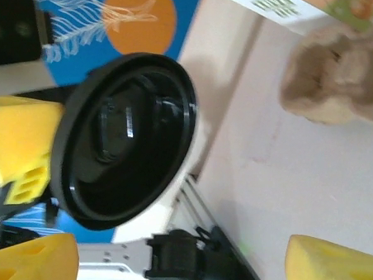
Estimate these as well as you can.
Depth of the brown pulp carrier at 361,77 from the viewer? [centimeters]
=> 31.6 cm
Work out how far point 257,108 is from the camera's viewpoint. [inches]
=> 24.5 in
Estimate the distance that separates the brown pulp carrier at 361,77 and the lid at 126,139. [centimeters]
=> 25.6 cm
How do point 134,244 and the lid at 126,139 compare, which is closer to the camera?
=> the lid at 126,139
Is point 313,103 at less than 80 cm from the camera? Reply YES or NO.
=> YES
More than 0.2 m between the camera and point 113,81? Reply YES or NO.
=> NO
